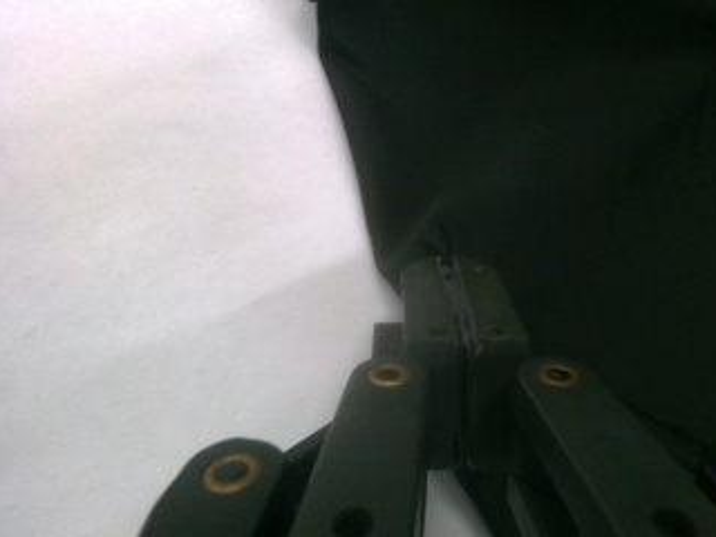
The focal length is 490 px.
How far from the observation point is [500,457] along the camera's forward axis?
0.247ft

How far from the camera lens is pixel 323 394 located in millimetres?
106

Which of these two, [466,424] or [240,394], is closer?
[466,424]

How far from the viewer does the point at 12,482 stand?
0.094 m

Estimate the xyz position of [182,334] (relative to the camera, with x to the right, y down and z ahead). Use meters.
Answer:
(-0.037, 0.014, 0.107)

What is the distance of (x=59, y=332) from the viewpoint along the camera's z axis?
10.3 centimetres

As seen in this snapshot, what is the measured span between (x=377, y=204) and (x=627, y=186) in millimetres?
74

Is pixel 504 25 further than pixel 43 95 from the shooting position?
Yes

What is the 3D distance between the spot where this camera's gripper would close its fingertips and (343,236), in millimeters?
28

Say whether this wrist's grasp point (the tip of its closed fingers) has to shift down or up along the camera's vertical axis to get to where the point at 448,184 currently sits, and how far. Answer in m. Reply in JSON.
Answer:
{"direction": "up", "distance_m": 0.027}

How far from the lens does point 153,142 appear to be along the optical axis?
0.121m

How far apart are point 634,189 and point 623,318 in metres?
0.042

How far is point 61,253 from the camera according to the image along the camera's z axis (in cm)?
10.9

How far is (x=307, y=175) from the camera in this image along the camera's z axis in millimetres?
124

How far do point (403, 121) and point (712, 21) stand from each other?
13.5cm

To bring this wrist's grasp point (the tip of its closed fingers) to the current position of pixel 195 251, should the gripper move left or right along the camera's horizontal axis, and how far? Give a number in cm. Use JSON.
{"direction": "left", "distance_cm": 5.6}

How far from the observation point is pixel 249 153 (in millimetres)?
124

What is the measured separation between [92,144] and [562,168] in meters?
0.115

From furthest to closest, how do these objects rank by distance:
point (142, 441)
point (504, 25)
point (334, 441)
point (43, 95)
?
1. point (504, 25)
2. point (43, 95)
3. point (142, 441)
4. point (334, 441)

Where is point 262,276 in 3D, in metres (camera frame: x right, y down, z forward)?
(-0.021, 0.002, 0.113)

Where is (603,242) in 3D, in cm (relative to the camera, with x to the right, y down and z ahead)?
(6.2, -0.7, 11.8)

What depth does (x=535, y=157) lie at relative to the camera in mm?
123

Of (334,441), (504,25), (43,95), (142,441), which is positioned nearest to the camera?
(334,441)

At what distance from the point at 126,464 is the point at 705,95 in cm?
19.7

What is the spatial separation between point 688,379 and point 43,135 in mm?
159

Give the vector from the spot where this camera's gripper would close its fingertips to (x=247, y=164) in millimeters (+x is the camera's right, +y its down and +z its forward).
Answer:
(-46, -33, 10)

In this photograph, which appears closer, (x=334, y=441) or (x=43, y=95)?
(x=334, y=441)
